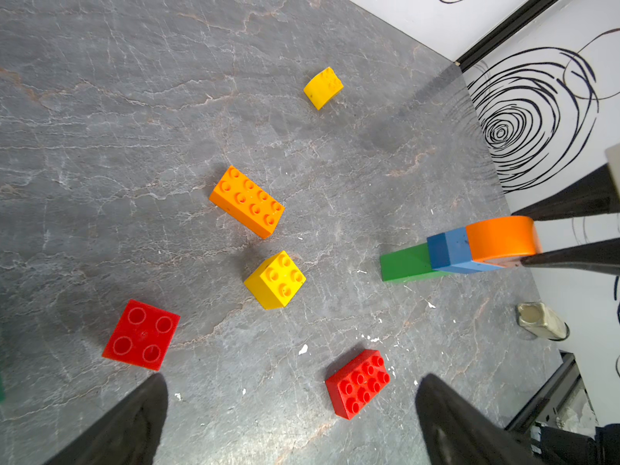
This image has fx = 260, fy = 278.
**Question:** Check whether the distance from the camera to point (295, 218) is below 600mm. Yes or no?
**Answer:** Yes

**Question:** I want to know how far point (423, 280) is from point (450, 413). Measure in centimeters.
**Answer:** Approx. 32.9cm

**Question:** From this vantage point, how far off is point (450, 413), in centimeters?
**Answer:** Approx. 7.8cm

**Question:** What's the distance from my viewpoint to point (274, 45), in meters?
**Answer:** Approx. 0.337m

